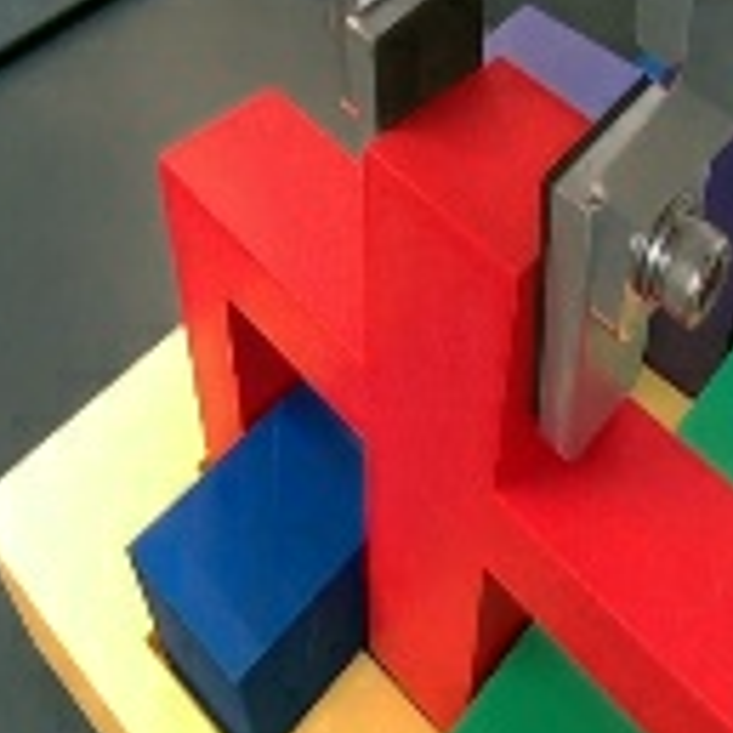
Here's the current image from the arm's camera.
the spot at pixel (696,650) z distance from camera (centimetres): 12.5
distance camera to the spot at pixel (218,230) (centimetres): 18.3
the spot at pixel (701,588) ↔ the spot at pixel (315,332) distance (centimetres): 7.8
